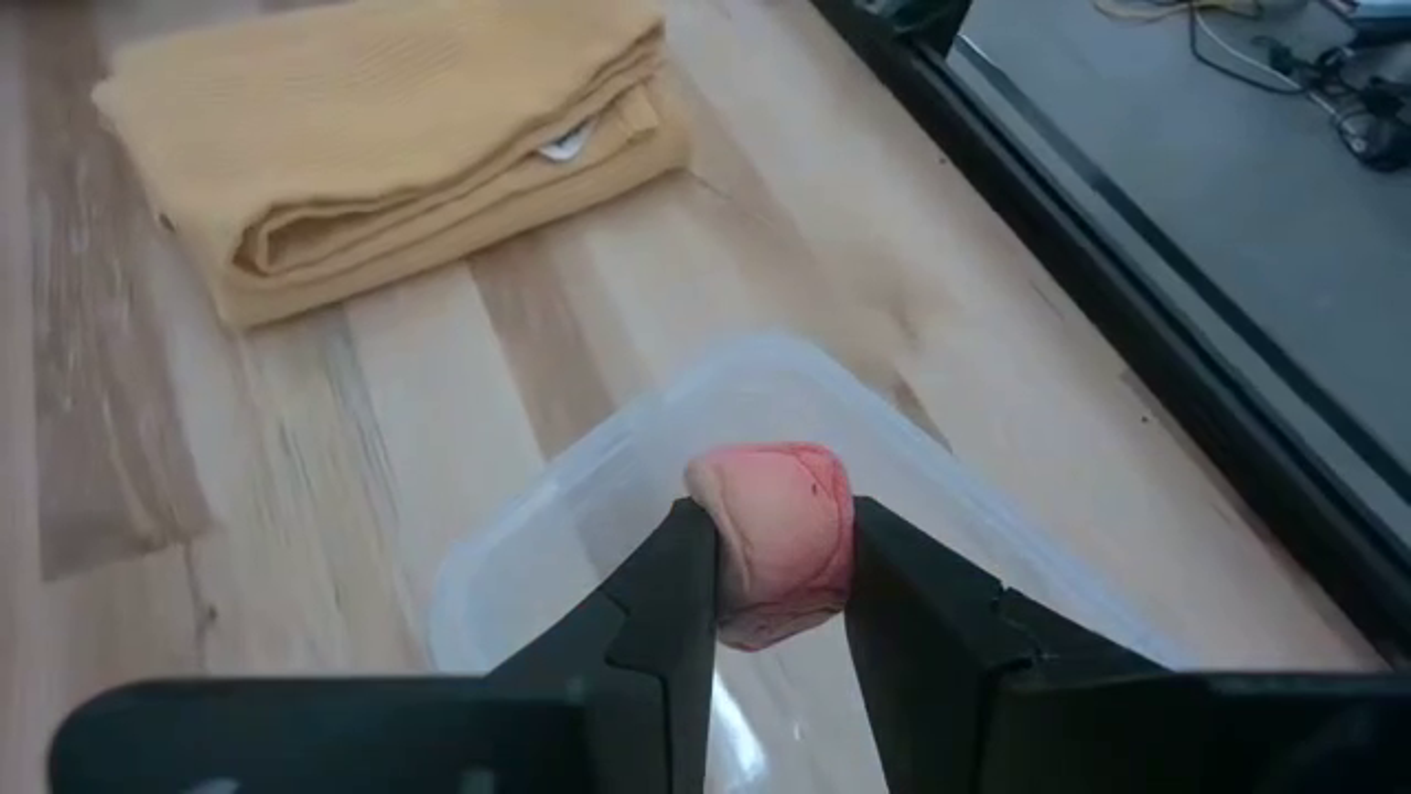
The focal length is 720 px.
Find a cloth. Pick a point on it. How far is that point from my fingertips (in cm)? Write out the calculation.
Where the fingertips would meet: pixel (777, 524), depth ~ 10.9 cm
Cloth: pixel (336, 129), depth ~ 24.2 cm
Ahead = object depth - fingertip depth = 24.2 - 10.9 = 13.3 cm
Right of the fingertips ~ -13.7 cm
Down from the fingertips ~ -11.1 cm
Straight-line distance = sqrt(ahead**2 + right**2 + down**2) = sqrt(13.3**2 + (-13.7)**2 + (-11.1)**2) = 22.1 cm
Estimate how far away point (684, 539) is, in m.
0.089
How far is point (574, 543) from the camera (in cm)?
17.3
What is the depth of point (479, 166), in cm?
25.1
